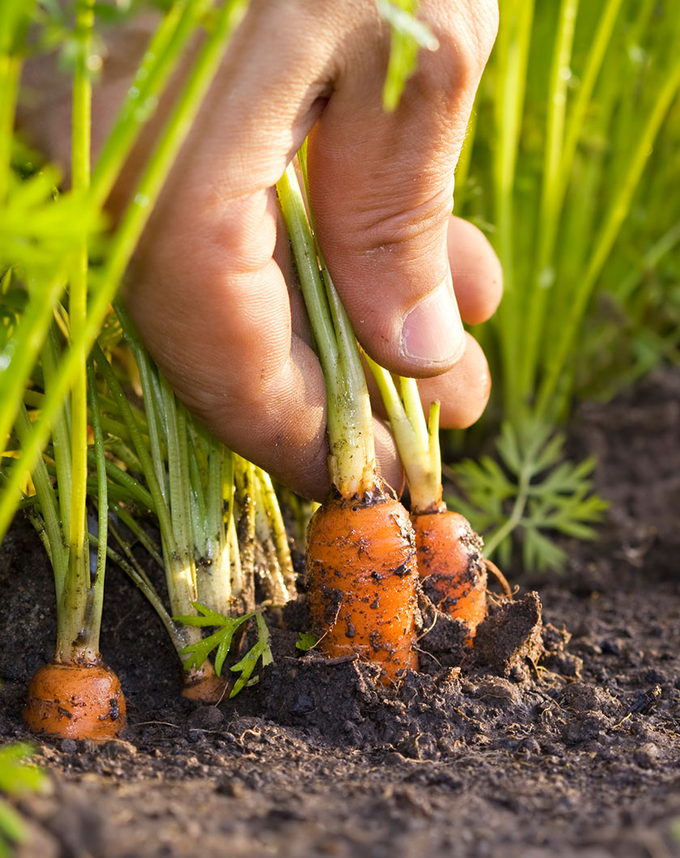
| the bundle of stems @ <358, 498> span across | 0.9 cm |
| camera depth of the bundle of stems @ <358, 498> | 19.9 cm |
